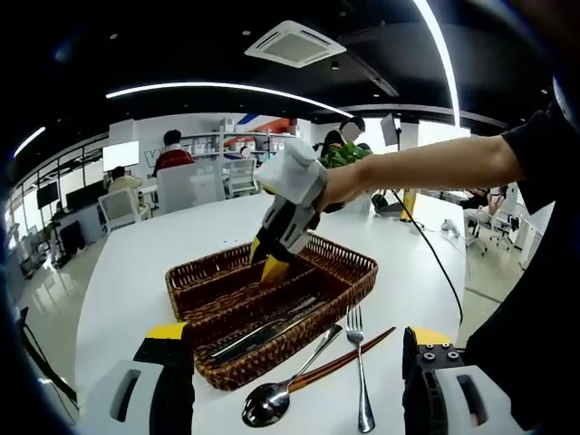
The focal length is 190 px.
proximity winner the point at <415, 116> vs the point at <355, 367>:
The point at <355, 367>.
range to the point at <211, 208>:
0.88 meters.
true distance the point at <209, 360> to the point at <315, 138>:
6.14 meters.
